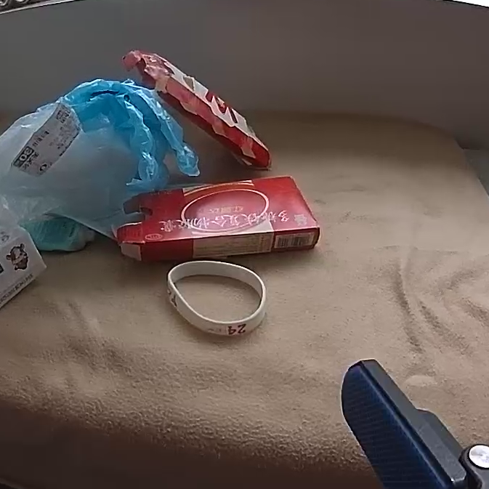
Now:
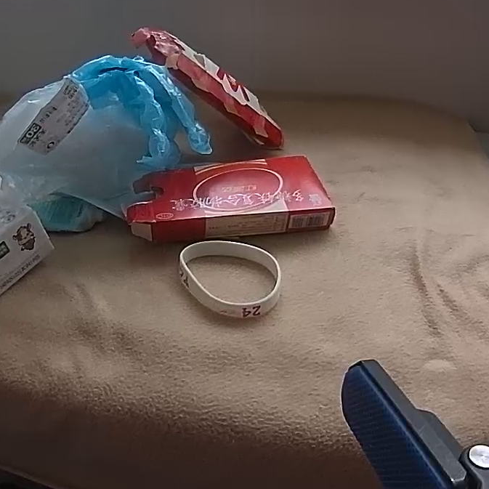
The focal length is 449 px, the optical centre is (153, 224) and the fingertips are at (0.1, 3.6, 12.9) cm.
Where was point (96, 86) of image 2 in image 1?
[87, 109]
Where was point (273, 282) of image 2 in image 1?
[258, 301]
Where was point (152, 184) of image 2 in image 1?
[141, 205]
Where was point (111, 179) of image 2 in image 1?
[102, 200]
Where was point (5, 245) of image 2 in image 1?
out of view
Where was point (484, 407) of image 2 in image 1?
[465, 421]
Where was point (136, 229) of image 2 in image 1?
[125, 249]
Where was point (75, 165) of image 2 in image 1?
[67, 186]
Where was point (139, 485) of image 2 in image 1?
out of view
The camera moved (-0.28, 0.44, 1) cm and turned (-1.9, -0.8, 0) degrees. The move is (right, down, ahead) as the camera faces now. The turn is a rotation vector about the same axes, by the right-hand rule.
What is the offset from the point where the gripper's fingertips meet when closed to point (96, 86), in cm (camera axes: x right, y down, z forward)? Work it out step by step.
Same point in image 1: (87, 109)
Lens distortion: small
With the camera's turn undone = (87, 109) rotated by (1.9, 0.8, 0) degrees = (93, 93)
Disparity in y = 93 − 86 = 7 px, too small to triangulate
Depth by eye ≈ 33.5 cm
Right of the camera ≈ -4.4 cm
Down from the camera ≈ -10.7 cm
From the fingertips = (right, down, depth) − fingertips = (-4.4, -10.7, 33.5) − (0.1, 3.6, 12.9) = (-4.5, -14.3, 20.6) cm
Between the fingers? no
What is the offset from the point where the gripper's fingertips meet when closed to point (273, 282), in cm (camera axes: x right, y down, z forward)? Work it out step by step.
Same point in image 1: (258, 301)
Lens distortion: small
With the camera's turn undone = (258, 301) rotated by (1.9, 0.8, 0) degrees = (264, 286)
Disparity in x = 264 − 273 = -9 px, too small to triangulate
Depth by eye ≈ 28.8 cm
Right of the camera ≈ 8.0 cm
Down from the camera ≈ 3.9 cm
From the fingertips = (right, down, depth) − fingertips = (8.0, 3.9, 28.8) − (0.1, 3.6, 12.9) = (7.9, 0.3, 15.9) cm
Between the fingers? no
